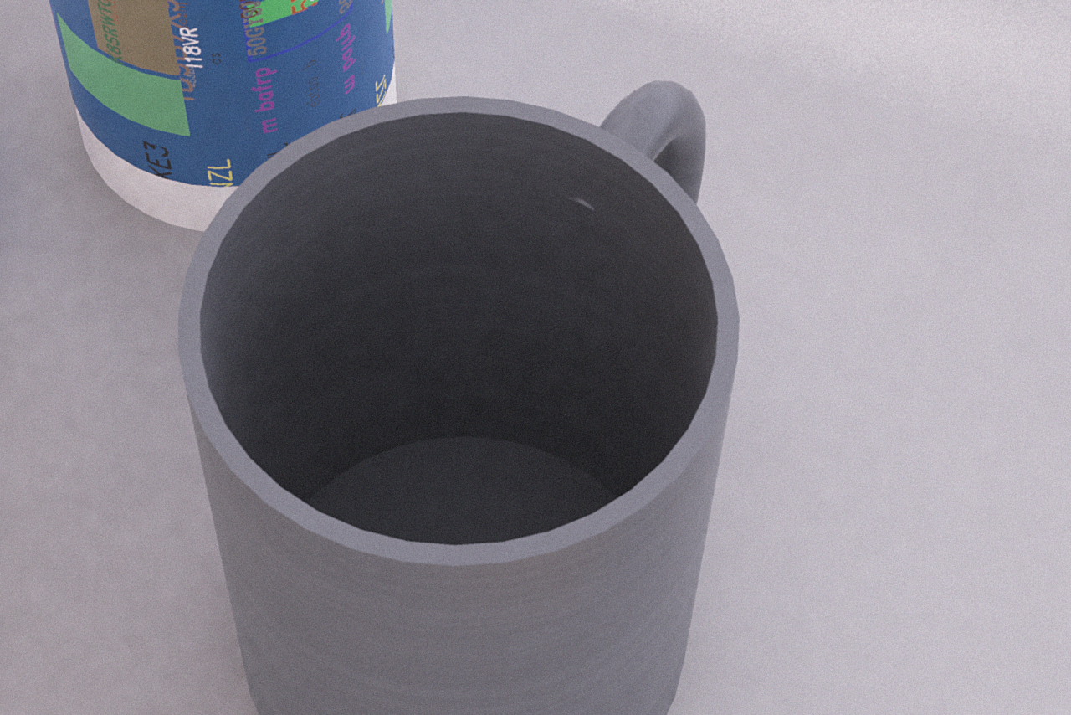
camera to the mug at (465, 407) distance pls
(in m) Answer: Looks like 0.402 m.
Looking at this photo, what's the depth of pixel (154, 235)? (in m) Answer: About 0.438 m from the camera.
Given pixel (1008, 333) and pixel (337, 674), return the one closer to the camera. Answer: Pixel (337, 674) is nearer.
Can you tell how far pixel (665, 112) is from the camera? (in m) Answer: The depth is 0.351 m.
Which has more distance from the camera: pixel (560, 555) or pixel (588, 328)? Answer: Pixel (588, 328), by depth.
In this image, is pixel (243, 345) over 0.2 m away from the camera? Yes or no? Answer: yes
